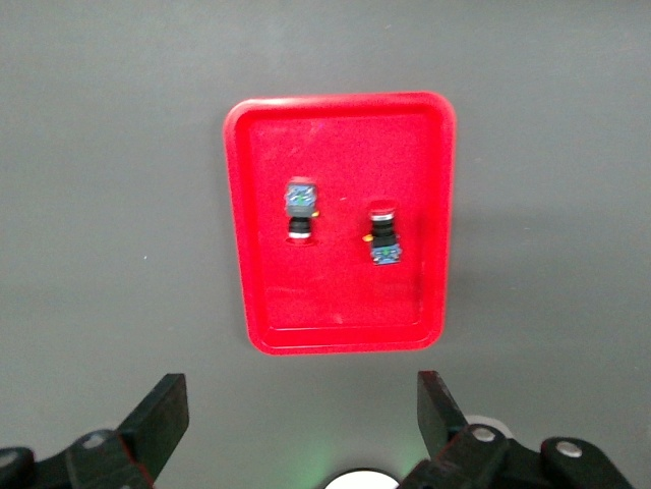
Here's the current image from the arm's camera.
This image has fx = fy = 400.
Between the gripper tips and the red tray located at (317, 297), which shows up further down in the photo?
the gripper tips
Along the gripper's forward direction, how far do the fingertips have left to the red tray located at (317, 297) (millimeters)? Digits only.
384
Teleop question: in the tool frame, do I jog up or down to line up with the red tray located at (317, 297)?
down
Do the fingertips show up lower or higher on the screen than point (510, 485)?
higher
